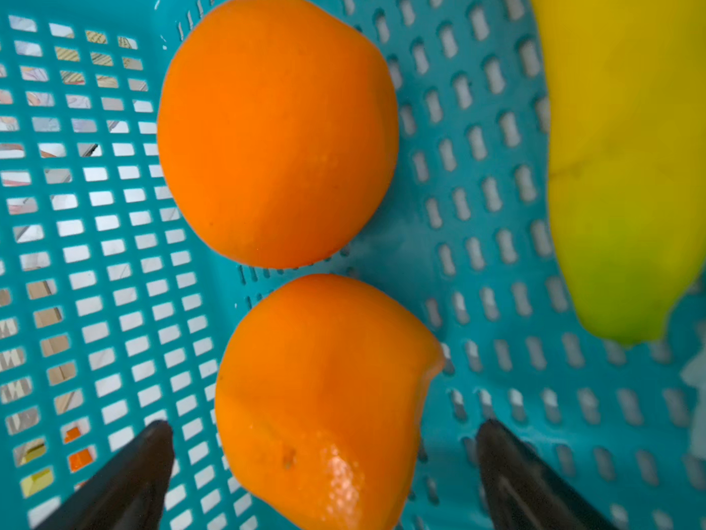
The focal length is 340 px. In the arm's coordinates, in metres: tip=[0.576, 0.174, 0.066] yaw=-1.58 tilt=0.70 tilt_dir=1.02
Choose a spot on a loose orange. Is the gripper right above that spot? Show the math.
Loose orange: pixel (309, 369)
Where the gripper would land: (316, 440)
Gap right in the picture ≈ 0.000 m
Gap up in the picture ≈ 0.021 m
Picture right, in the arm's axes = (cos(yaw), sin(yaw)) = (cos(-1.58), sin(-1.58)) = (-0.009, -1.000)
Picture up, in the arm's axes = (-sin(yaw), cos(yaw)) = (1.000, -0.009)
Move = gap right × picture right + gap up × picture up = 0.000 × (-0.009, -1.000) + 0.021 × (1.000, -0.009) = (0.021, 0.000) m
New position = tip + move = (0.576, 0.174) + (0.021, 0.000) = (0.597, 0.174) m
Distance to move = √(0.021² + 0.000²) = 0.021 m
Lined up (within 0.02 m)? 0.021 ≥ 0.02, so no
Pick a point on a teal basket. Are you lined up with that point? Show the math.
Teal basket: pixel (57, 222)
Where the gripper would land: (316, 440)
Gap right in the picture ≈ -0.119 m
Gap up in the picture ≈ 0.054 m
Picture right, in the arm's axes = (cos(yaw), sin(yaw)) = (cos(-1.58), sin(-1.58)) = (-0.009, -1.000)
Picture up, in the arm's axes = (-sin(yaw), cos(yaw)) = (1.000, -0.009)
Move = gap right × picture right + gap up × picture up = -0.119 × (-0.009, -1.000) + 0.054 × (1.000, -0.009) = (0.055, 0.119) m
New position = tip + move = (0.576, 0.174) + (0.055, 0.119) = (0.631, 0.293) m
Distance to move = √(0.055² + 0.119²) = 0.131 m
Lined up (within 0.02 m)? 0.131 ≥ 0.02, so no
